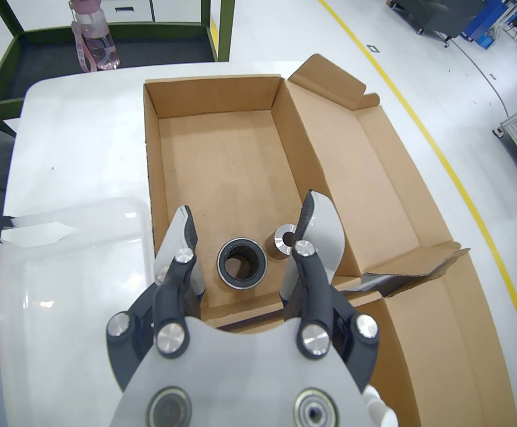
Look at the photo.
From the image, the width of the black cylindrical bearing seen at (244, 249) is estimated at 5 centimetres.
